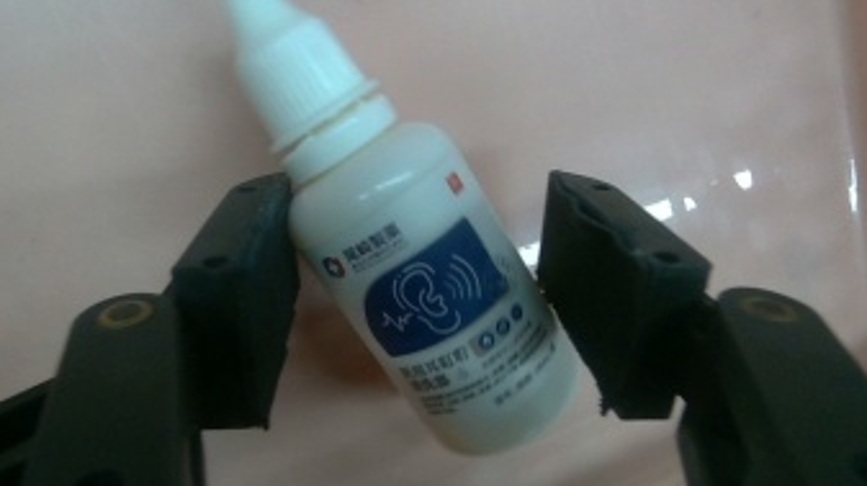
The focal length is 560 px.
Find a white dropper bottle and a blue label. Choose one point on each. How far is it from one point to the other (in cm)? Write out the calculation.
White dropper bottle: pixel (407, 250), depth ~ 8.1 cm
Blue label: pixel (438, 291), depth ~ 8.3 cm
Offset in the image plane ~ 0.8 cm
Depth offset = 8.3 - 8.1 = 0.2 cm
Distance = sqrt(offset in the image plane**2 + depth offset**2) = sqrt(0.8**2 + 0.2**2) = 0.8 cm
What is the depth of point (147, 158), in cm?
10.2
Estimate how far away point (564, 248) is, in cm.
9.1
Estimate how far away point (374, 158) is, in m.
0.08
